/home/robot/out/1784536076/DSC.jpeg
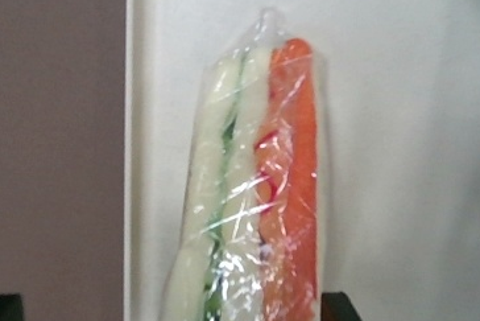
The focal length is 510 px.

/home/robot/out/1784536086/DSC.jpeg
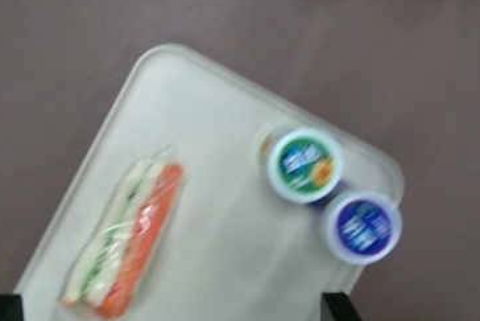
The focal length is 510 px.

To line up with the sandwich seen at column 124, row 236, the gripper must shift left.
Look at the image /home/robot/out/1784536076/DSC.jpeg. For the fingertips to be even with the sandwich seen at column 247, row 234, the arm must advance 0.017 meters.
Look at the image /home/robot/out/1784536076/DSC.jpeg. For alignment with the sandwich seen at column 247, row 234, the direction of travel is right.
